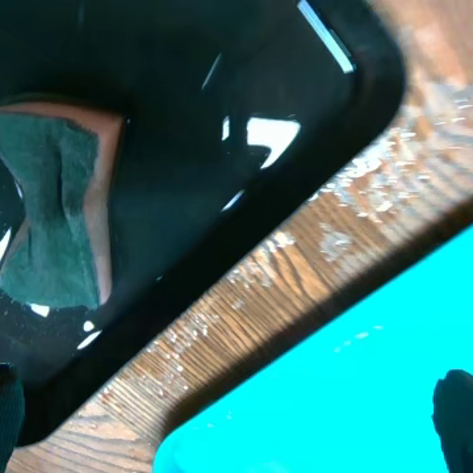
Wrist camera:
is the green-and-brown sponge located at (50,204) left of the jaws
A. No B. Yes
B.
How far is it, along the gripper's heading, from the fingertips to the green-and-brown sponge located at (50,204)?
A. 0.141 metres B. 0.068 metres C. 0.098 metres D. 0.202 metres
C.
